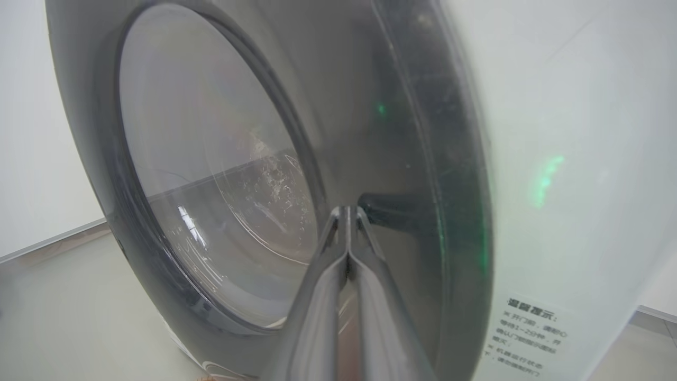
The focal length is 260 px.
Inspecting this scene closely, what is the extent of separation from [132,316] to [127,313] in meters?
0.020

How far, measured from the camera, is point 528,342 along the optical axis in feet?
0.352

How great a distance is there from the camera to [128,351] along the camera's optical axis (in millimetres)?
534

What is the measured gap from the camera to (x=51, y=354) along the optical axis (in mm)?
512

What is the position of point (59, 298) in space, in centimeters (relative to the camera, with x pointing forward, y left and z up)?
(64.3, 71.4, -28.3)

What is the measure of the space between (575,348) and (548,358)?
0.038 feet

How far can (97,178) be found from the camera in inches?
11.31

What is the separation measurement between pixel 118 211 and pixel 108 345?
1.532 ft

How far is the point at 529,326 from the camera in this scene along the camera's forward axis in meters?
0.105

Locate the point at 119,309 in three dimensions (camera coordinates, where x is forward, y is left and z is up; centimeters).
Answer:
(62.8, 53.1, -29.7)

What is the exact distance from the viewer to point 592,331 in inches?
3.67

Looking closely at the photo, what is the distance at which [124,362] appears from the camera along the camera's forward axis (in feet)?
1.687

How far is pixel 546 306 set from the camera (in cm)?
9.8

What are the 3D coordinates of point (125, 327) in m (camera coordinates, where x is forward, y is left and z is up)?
(0.584, 0.482, -0.319)

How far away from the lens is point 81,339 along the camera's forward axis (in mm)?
549
